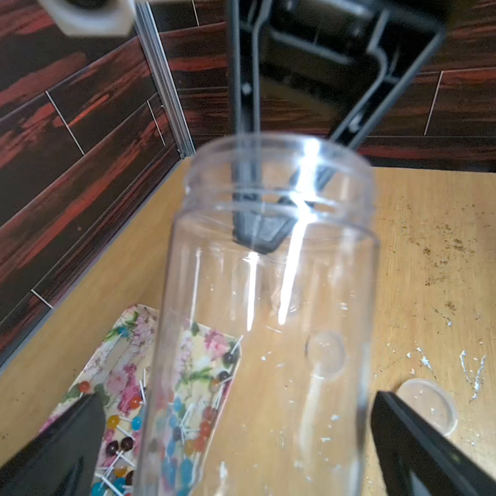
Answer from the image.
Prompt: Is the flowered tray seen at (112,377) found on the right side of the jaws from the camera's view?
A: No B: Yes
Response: A: No

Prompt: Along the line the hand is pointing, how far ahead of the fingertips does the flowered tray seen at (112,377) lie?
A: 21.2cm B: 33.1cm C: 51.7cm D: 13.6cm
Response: A: 21.2cm

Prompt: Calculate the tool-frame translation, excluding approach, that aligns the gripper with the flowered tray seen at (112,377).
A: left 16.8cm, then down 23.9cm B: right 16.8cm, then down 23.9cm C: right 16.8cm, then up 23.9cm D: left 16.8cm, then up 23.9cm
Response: A: left 16.8cm, then down 23.9cm

